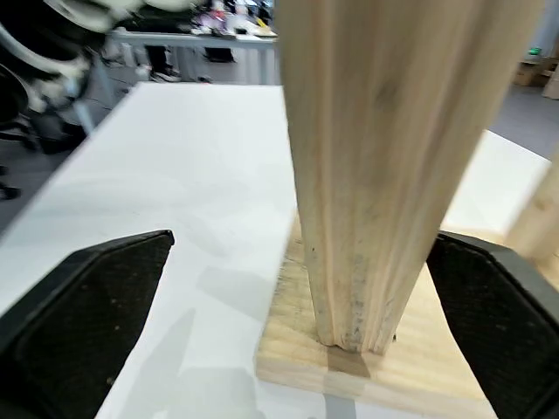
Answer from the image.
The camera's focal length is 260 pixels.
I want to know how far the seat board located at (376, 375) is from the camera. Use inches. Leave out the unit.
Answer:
5.0
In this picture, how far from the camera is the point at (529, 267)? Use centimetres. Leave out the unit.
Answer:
6.1
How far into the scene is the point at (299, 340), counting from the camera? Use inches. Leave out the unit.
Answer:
5.4
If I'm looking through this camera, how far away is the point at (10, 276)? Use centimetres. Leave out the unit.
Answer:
19.0
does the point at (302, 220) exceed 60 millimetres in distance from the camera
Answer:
yes
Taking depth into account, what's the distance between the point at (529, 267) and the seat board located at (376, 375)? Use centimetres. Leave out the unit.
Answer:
9.1
